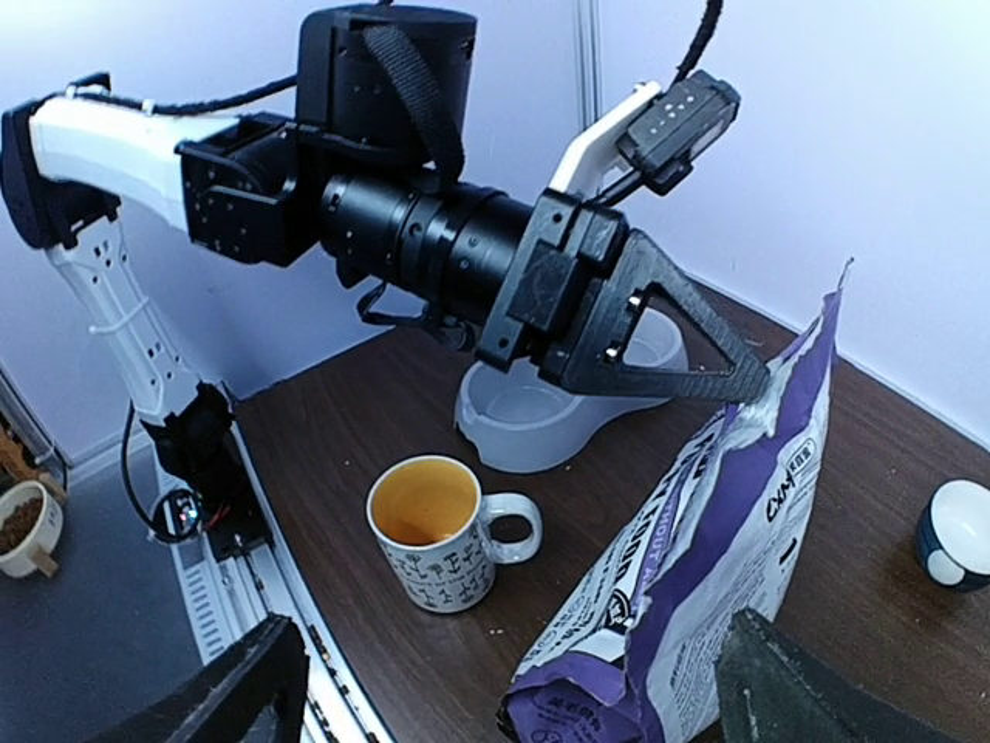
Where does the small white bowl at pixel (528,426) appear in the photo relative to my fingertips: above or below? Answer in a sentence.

In the photo, the small white bowl at pixel (528,426) is above the fingertips.

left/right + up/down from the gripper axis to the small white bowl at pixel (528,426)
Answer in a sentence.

You'd move 2.3 cm right and 17.7 cm down.

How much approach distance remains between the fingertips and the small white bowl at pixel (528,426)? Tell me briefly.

39.4 cm along the approach axis.

